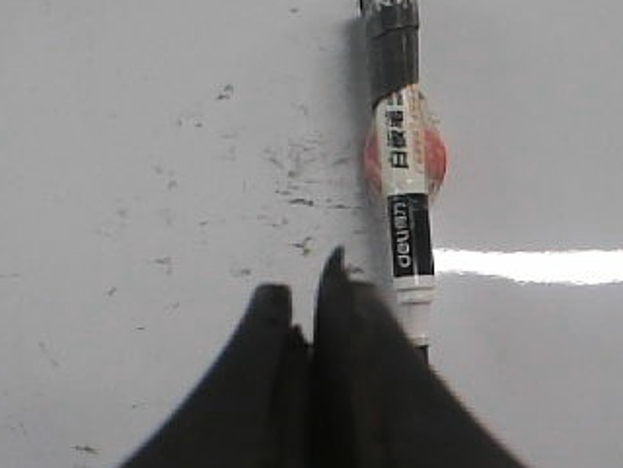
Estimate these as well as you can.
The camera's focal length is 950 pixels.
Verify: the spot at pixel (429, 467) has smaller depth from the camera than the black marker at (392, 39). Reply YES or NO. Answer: YES
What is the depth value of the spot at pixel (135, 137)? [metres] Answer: 0.349
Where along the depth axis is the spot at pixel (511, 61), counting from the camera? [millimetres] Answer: 347
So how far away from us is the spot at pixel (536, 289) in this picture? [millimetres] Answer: 339
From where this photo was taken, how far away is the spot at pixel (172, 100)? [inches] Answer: 13.8
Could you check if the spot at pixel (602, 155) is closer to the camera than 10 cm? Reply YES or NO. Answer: NO
